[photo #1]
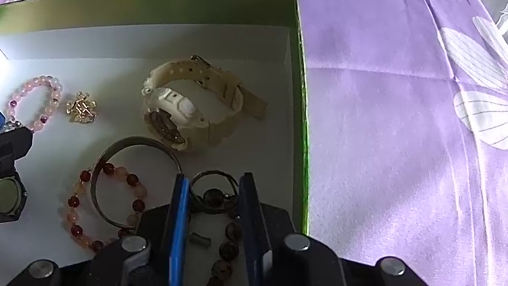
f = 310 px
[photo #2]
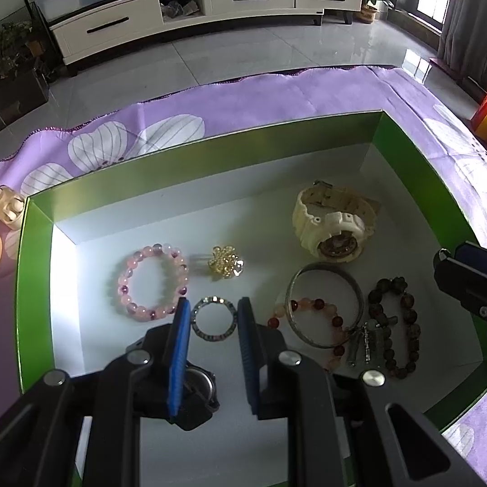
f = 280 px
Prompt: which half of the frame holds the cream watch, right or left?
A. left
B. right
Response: B

